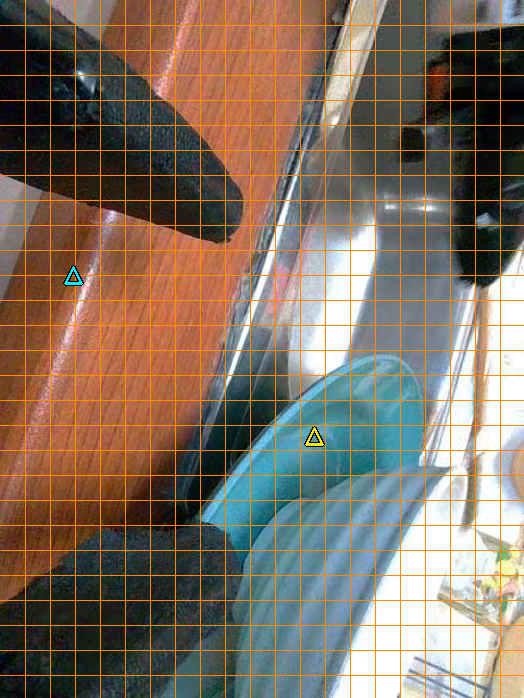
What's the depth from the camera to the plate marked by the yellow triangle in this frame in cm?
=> The depth is 21.1 centimeters.
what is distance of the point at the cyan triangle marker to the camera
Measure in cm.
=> It's about 11.9 centimeters away.
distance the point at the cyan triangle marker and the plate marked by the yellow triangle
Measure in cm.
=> Roughly 13.5 centimeters in a straight line.
